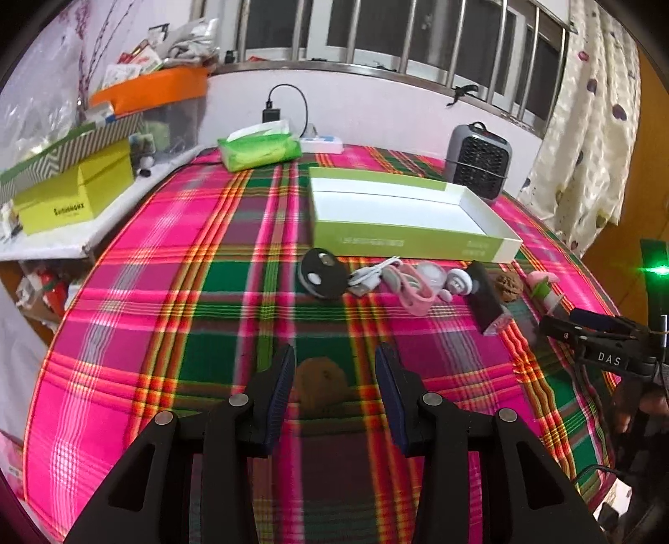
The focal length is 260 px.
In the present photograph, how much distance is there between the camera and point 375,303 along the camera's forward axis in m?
0.194

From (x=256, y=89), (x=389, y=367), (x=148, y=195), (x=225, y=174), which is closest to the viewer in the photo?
(x=389, y=367)

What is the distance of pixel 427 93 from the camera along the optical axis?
0.505m

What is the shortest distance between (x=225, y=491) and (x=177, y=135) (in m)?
0.644

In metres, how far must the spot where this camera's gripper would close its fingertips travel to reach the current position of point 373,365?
0.039

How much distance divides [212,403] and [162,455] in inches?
3.26

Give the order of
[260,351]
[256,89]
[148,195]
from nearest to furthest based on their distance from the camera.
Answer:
1. [260,351]
2. [148,195]
3. [256,89]

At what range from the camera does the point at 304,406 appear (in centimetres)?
13.1

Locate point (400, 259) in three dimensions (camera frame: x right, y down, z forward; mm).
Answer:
(62, -23, 238)

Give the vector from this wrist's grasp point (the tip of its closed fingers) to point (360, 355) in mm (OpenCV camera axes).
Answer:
(17, 11, 29)

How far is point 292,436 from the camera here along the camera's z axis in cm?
11.8

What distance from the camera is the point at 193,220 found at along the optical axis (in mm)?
255

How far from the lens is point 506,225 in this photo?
0.262 m

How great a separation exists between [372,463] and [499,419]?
0.252 ft

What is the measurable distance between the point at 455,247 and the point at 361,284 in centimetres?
11.0

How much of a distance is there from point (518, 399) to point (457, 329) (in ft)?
0.249

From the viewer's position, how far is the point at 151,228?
239mm

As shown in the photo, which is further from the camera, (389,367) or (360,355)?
(360,355)

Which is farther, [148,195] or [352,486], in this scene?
[148,195]

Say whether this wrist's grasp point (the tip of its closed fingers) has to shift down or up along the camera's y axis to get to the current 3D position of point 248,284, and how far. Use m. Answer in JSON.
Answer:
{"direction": "up", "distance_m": 0.035}

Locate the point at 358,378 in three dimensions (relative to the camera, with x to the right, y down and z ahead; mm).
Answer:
(14, 57, 147)

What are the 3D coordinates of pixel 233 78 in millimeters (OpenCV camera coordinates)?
(-253, -519, 460)

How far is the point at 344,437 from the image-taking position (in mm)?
120

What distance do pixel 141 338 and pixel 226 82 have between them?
65.2 centimetres

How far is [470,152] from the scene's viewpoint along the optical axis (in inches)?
13.22

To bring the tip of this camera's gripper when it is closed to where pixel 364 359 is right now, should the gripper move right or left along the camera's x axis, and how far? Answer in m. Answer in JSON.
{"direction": "right", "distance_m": 0.020}
